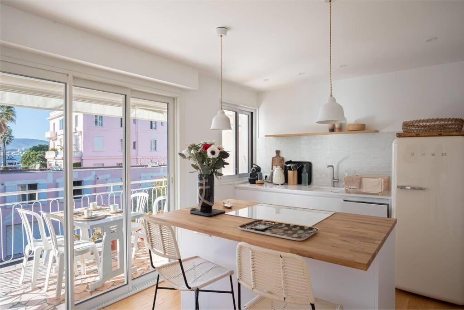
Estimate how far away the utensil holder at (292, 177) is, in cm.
435.5
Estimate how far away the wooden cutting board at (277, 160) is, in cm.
466.4
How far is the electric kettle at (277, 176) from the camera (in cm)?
435.9
